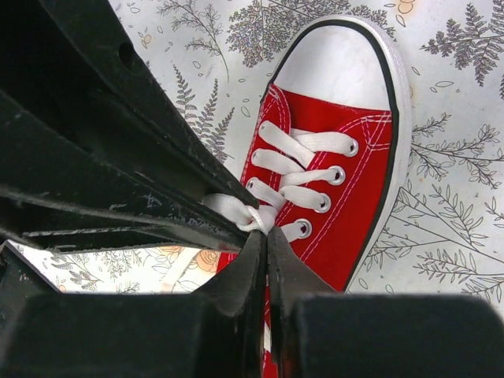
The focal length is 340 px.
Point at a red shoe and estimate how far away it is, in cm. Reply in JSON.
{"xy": [325, 169], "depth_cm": 17.3}
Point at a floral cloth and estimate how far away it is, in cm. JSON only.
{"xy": [490, 236], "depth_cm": 18.3}
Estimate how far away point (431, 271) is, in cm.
19.4
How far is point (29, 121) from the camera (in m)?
0.075
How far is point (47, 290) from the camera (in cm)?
32.3
